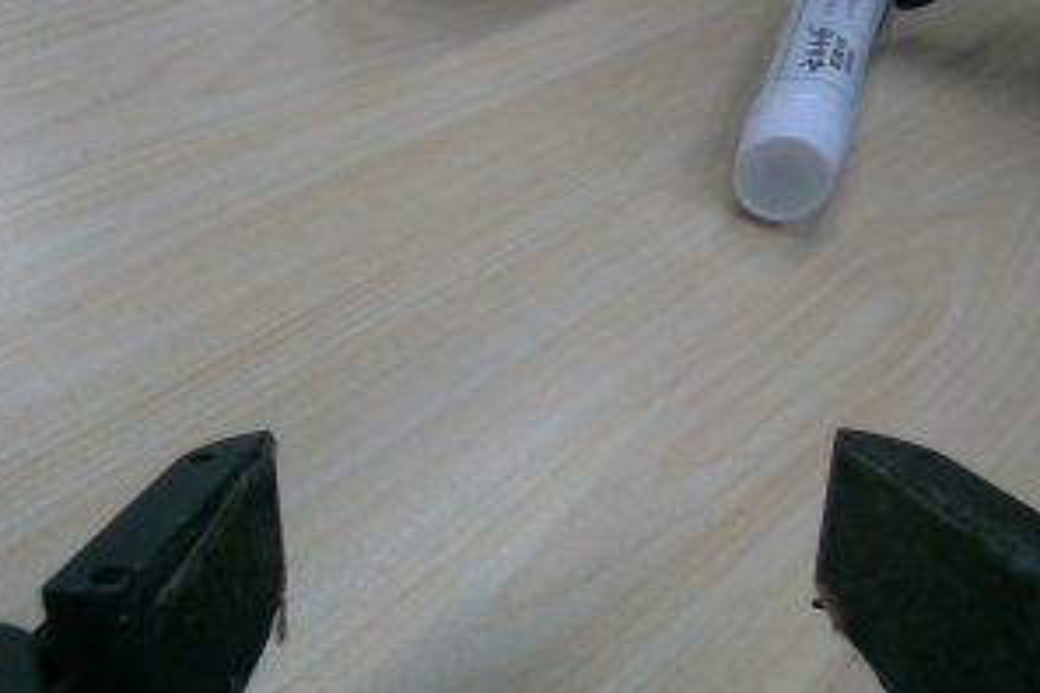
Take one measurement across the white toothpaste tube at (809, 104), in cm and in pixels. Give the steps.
Real size ≈ 2.7 cm
Endpoints: (764, 90), (853, 119)
Size in pixels = √((853 - 764)² + (119 - 90)²) = 94 px
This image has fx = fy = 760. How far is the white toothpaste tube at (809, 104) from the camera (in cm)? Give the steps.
Distance = focal length × real size / size in pixels = 760 × 2.7 / 94 = 21.8 cm
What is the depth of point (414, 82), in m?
0.243
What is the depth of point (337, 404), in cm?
16.7
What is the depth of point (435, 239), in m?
0.201
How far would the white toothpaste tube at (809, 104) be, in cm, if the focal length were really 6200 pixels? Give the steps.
Distance = focal length × real size / size in pixels = 6200 × 2.7 / 94 = 178.1 cm
